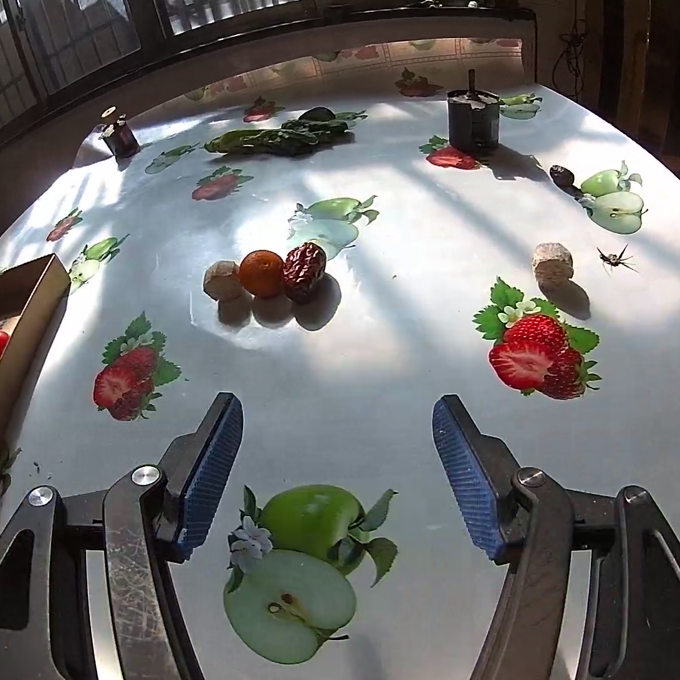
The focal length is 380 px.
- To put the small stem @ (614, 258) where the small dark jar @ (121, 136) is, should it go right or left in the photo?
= left
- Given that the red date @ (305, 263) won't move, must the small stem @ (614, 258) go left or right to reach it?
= left
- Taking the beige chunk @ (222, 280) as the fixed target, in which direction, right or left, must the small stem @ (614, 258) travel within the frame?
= left
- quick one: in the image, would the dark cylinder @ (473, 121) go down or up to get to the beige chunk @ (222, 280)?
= down
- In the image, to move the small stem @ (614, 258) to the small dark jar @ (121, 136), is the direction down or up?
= up
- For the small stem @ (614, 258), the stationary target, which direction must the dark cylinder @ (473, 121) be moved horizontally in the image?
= right
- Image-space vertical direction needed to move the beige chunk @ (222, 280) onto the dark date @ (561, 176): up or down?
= up
